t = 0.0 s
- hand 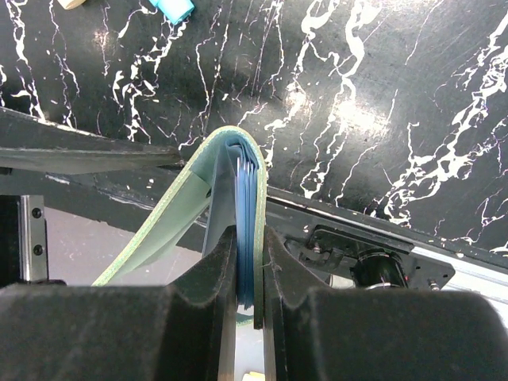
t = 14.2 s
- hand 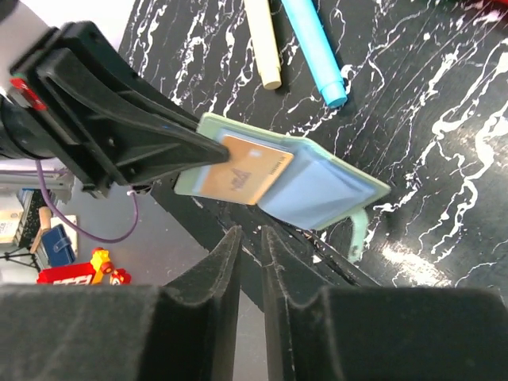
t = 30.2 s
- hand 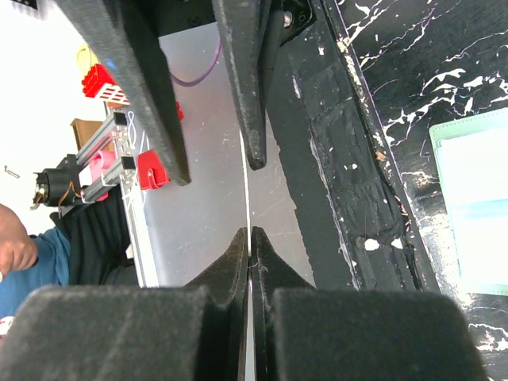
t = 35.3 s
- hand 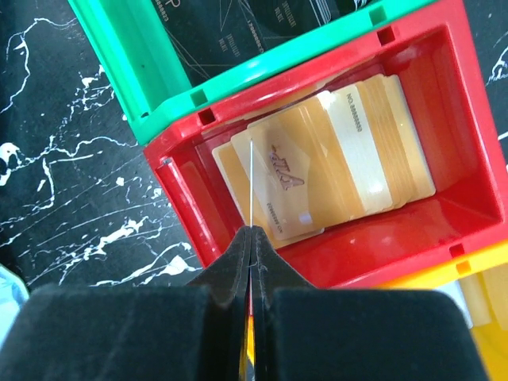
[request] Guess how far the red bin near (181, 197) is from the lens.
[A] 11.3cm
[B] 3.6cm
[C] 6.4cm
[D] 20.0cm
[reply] [D]
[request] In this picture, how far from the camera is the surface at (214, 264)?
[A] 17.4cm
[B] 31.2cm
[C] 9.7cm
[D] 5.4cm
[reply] [C]
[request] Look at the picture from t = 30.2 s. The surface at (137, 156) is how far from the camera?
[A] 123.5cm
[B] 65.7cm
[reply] [B]
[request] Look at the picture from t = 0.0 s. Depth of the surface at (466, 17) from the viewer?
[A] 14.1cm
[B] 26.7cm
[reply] [B]
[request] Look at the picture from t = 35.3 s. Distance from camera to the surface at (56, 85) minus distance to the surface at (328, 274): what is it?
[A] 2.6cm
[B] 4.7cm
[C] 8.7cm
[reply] [B]
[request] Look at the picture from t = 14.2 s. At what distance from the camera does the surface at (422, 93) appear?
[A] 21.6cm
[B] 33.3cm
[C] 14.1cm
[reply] [B]
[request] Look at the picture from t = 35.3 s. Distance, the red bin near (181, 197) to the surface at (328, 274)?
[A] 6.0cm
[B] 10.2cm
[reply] [B]
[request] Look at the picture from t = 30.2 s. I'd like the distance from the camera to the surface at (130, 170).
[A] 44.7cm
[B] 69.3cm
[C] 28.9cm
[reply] [B]
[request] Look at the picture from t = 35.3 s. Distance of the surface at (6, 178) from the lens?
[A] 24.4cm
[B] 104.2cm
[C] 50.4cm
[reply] [A]
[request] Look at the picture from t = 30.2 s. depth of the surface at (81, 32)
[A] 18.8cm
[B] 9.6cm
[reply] [B]
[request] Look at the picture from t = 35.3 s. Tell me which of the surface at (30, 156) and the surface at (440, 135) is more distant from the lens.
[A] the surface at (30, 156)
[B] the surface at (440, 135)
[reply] [A]
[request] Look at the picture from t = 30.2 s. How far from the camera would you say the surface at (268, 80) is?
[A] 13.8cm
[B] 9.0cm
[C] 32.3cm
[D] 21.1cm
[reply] [A]
